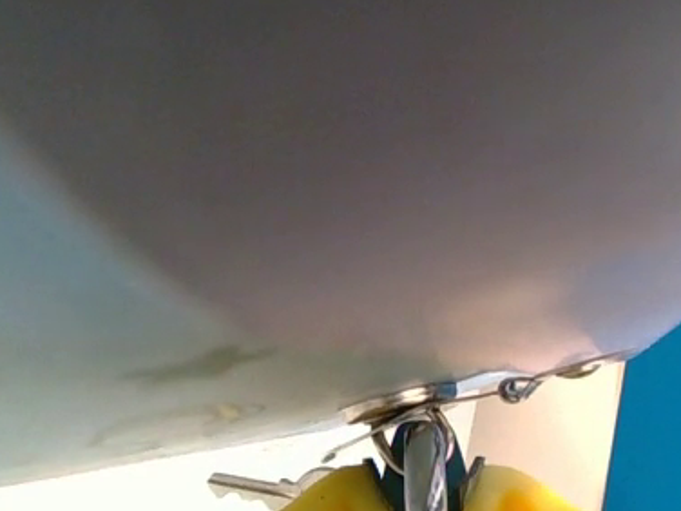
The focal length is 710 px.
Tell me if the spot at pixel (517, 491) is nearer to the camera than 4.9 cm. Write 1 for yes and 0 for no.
0
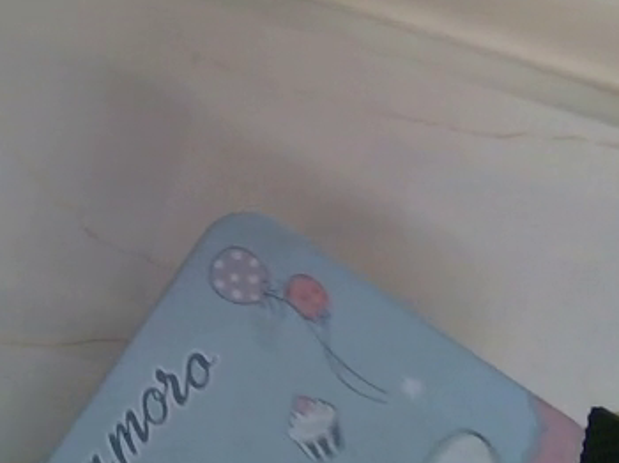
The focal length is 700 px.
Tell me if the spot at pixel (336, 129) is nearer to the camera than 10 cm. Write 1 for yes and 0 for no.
0
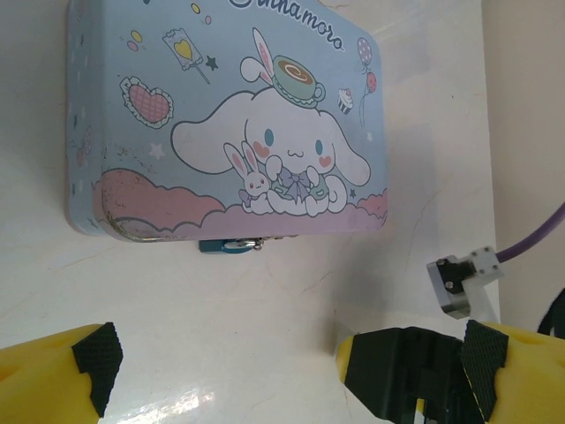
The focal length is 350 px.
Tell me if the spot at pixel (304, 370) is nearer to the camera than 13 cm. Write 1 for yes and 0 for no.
0
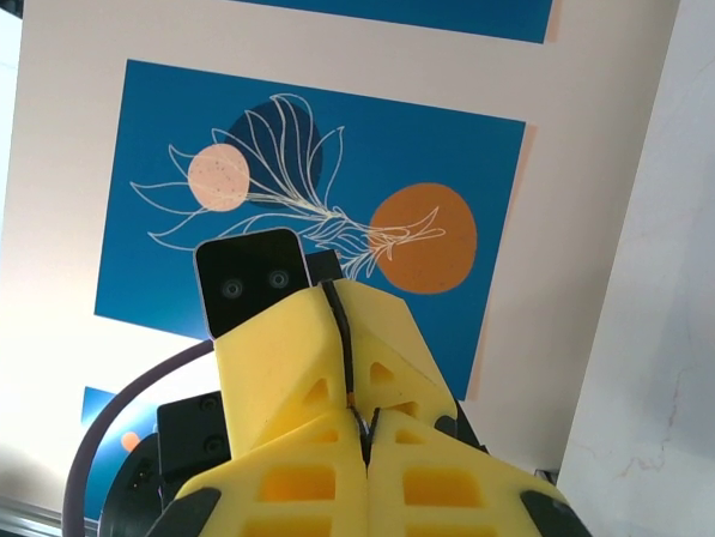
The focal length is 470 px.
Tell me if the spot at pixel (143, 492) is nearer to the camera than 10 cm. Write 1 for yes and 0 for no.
0
